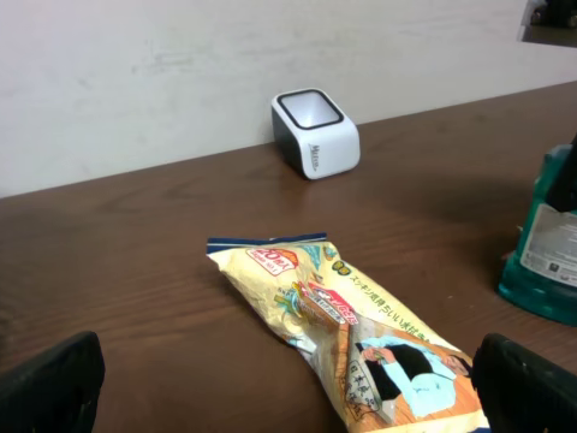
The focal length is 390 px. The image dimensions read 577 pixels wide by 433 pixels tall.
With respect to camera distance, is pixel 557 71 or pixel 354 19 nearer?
pixel 354 19

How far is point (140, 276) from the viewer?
37.6 centimetres

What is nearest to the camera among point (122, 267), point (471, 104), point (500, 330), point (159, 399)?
point (159, 399)

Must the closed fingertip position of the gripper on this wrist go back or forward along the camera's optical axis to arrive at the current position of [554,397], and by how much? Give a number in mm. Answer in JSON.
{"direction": "back", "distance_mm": 29}

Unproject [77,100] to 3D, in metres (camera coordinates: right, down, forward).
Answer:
(-0.278, -0.153, 0.509)

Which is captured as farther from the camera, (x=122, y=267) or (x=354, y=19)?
(x=354, y=19)

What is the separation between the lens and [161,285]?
36.3 centimetres

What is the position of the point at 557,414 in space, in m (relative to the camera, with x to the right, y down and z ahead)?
(0.046, 0.034, 0.066)

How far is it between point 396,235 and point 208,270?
0.195 m

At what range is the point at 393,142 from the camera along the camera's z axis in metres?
0.610

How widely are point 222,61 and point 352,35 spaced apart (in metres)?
0.209

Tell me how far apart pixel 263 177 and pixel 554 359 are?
1.235 ft

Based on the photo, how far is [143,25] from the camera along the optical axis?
497mm

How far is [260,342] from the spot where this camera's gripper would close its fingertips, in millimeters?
218

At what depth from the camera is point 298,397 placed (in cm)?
26.2

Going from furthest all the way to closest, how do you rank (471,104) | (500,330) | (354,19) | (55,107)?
(471,104) > (354,19) > (55,107) > (500,330)

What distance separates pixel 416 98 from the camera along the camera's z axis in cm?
70.2

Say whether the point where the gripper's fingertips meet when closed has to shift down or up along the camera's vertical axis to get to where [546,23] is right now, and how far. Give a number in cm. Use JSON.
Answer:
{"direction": "up", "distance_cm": 14.3}

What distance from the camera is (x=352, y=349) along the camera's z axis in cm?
20.6

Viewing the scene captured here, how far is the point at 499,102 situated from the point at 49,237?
30.45 inches

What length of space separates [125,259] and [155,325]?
106mm

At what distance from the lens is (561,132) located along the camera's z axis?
609mm

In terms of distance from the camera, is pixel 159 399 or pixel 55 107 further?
pixel 55 107

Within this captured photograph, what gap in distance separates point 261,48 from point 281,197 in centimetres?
23.5

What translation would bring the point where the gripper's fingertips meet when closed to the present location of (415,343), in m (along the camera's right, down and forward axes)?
(0.076, 0.041, 0.135)

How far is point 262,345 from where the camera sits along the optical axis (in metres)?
0.299

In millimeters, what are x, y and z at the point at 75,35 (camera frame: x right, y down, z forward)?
(-263, -223, 475)
